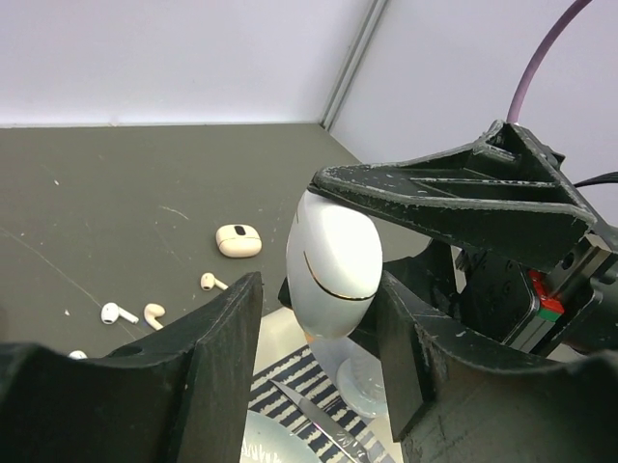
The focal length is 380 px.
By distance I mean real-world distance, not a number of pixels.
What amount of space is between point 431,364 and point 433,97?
746mm

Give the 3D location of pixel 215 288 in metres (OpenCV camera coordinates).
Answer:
(-0.108, 0.062, 0.415)

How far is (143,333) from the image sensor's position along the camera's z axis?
347 mm

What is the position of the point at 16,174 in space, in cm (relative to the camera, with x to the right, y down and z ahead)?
(-33.9, -6.6, 42.6)

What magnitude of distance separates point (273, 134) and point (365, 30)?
11.72 inches

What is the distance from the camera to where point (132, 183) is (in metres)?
0.487

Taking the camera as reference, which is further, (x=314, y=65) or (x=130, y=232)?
(x=314, y=65)

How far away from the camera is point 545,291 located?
0.426ft

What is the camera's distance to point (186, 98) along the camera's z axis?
0.648m

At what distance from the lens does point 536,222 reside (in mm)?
109

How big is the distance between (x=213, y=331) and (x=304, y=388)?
0.303 m

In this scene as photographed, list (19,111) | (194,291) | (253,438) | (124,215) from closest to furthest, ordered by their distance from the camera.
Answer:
(253,438), (194,291), (124,215), (19,111)

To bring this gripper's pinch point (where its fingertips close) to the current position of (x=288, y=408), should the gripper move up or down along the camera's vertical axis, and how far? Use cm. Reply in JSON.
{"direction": "down", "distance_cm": 14.2}

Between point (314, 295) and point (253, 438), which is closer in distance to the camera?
point (314, 295)

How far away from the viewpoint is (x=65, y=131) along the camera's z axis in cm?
51.1

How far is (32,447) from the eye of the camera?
1.45 inches

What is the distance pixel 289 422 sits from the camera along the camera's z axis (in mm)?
332

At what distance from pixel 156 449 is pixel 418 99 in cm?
79.0

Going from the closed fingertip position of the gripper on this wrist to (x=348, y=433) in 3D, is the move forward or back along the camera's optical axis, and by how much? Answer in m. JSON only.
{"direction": "forward", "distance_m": 0.197}

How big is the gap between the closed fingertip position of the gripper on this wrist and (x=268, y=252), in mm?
347

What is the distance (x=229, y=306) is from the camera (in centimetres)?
10.5

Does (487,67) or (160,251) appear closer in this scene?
(160,251)

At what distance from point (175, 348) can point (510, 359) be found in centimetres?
6.4

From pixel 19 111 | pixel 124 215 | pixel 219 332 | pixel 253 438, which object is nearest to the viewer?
pixel 219 332

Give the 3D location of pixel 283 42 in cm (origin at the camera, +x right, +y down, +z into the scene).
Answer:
(-5.7, -35.0, 69.4)

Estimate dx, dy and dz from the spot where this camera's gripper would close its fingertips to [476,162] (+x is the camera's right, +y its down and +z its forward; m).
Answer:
(0.067, -0.048, 0.007)

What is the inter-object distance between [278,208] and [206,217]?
0.117m
